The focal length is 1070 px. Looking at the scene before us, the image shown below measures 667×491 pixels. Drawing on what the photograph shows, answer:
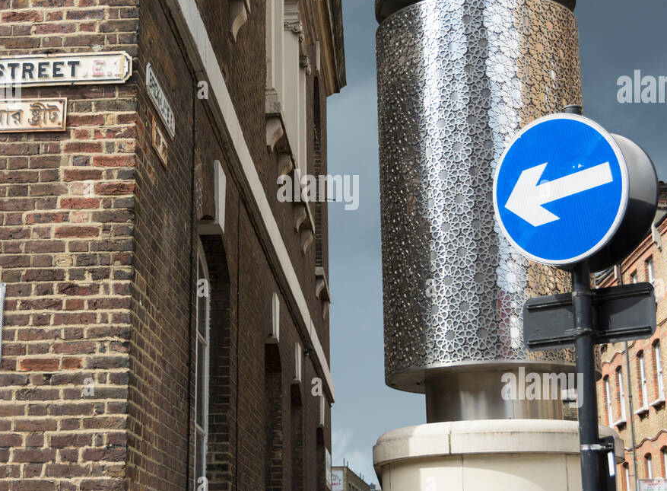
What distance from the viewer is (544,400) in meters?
6.13

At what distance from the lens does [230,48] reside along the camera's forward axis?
9301 mm

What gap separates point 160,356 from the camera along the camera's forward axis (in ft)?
20.6

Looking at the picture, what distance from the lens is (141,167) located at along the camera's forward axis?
583 centimetres

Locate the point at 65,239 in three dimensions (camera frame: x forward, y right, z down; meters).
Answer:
(5.64, -1.41, -0.03)

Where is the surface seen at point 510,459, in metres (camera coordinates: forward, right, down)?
(5.76, 0.94, 1.14)

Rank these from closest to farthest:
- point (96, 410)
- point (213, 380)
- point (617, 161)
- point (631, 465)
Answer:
point (617, 161) → point (96, 410) → point (213, 380) → point (631, 465)

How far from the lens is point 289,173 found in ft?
46.4

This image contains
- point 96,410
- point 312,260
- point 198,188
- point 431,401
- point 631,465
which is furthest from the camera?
point 631,465

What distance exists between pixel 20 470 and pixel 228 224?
159 inches

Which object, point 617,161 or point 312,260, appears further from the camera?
point 312,260

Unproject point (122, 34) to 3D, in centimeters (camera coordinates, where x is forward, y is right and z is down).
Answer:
(585, -116, -115)

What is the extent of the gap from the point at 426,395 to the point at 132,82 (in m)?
2.51

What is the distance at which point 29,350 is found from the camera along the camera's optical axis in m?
5.49

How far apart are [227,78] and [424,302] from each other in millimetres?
3590

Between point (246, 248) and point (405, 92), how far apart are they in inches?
159

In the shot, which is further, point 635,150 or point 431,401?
point 431,401

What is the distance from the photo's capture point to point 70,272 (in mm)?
5605

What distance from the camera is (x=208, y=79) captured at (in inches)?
310

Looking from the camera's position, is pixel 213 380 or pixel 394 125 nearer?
pixel 394 125

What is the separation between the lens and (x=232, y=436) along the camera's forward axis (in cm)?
933

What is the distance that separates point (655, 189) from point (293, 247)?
38.6 ft

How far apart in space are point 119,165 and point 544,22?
2.73 metres
